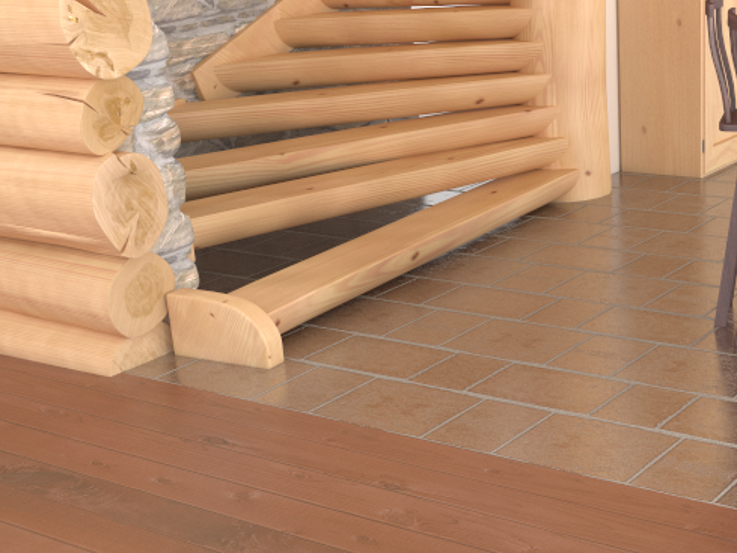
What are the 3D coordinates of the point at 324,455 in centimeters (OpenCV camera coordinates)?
(-15, 61, 458)

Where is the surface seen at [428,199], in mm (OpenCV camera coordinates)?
(371, -466, 8228)

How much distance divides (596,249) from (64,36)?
115 inches

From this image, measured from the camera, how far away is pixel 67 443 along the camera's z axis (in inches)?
193

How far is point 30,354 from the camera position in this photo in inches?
230

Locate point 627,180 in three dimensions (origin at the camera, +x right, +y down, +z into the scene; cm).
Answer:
(162, -61, 834)

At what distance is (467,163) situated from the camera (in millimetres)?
7225

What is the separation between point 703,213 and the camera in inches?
291

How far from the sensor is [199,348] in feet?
18.6

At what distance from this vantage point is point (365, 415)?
491 centimetres

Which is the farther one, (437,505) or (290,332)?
(290,332)

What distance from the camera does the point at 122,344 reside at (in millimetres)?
5585

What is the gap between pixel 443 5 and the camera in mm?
8026

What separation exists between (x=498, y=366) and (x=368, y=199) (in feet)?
5.77

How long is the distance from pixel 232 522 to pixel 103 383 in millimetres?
1520

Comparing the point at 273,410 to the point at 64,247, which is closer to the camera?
the point at 273,410

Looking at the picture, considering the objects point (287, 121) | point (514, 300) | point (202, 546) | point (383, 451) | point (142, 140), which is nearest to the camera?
point (202, 546)

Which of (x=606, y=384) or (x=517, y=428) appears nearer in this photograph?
(x=517, y=428)

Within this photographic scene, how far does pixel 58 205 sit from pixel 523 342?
1.93 meters

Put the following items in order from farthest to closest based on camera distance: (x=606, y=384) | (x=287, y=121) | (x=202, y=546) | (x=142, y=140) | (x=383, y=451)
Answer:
1. (x=287, y=121)
2. (x=142, y=140)
3. (x=606, y=384)
4. (x=383, y=451)
5. (x=202, y=546)

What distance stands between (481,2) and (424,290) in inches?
90.4

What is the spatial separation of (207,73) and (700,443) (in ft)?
13.3

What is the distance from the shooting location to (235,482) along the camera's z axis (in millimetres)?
4427
